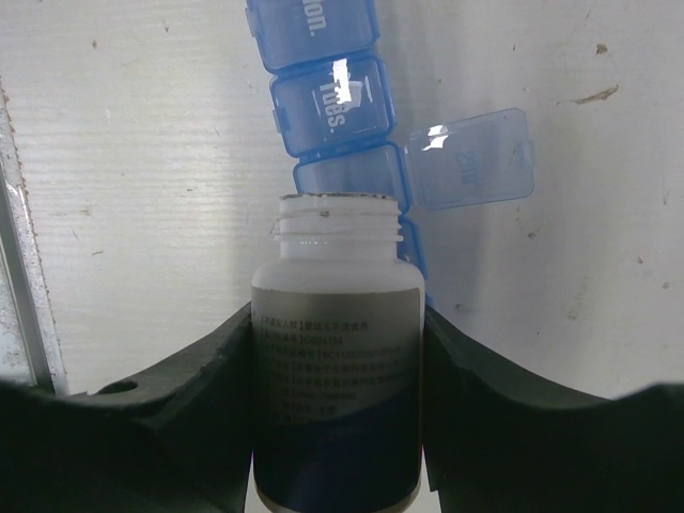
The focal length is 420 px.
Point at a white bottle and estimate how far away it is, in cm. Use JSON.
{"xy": [338, 307], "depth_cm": 9.9}
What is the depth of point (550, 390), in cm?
7.3
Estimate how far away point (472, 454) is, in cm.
7.9
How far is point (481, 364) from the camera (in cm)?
8.9
